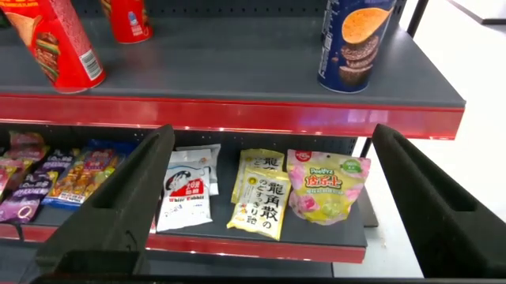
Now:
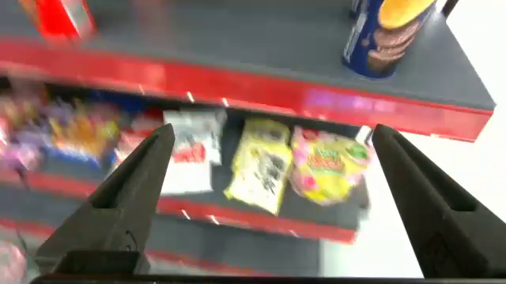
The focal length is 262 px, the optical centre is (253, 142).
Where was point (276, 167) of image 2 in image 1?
[274, 192]
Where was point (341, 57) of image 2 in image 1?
[317, 77]
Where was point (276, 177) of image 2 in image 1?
[275, 203]
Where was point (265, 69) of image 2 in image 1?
[247, 93]
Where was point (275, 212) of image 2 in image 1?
[278, 238]
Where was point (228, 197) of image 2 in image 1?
[229, 228]
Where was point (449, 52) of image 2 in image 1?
[416, 61]
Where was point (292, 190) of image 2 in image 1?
[292, 213]
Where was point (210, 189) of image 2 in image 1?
[210, 222]
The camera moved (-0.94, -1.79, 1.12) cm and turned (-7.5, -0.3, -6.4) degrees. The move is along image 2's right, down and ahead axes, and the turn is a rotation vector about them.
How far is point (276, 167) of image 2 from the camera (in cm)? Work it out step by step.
Same point in image 1: (274, 192)
Lens distortion: small
Without the rotation = (274, 192) rotated by (7.5, 0.3, 6.4) degrees = (271, 159)
Disparity in y = 159 - 167 = -8 px, too small to triangulate
Depth: about 70.1 cm
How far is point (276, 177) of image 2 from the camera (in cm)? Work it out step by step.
Same point in image 1: (275, 203)
Lens distortion: small
Without the rotation = (275, 203) rotated by (7.5, 0.3, 6.4) degrees = (271, 170)
Disparity in y = 170 - 177 = -7 px, too small to triangulate
Depth: about 68.4 cm
